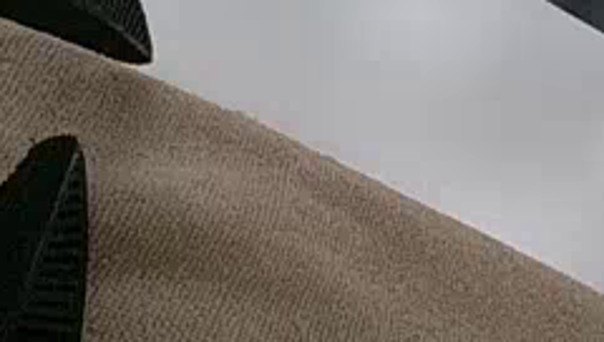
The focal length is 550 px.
Input: Give me the range from the camera to point (398,89). In inches, please. Digits only.
Output: 10.7
Input: Which of point (537,21) or point (351,11) is the shorter distance from the camera?
Output: point (351,11)
Input: Estimate depth: point (527,174). In inches, please. Digits only.
Output: 10.8
Input: Checking: how far is point (595,242) from my camera right now (inches)? Digits only.
Output: 10.4
Input: Looking at this photo, what's the depth of point (466,134) (inches)? Digits only.
Output: 10.7
Input: How far are point (398,89) and point (595,242) from each other (inches)? Digits only.
Output: 5.0
Input: Find the distance between point (323,81) and the camera. In inches, please. Digits only.
Output: 9.8
Input: What is the Euclidean distance between point (527,174) and point (323,81) (inches)? Digits only.
Output: 4.7
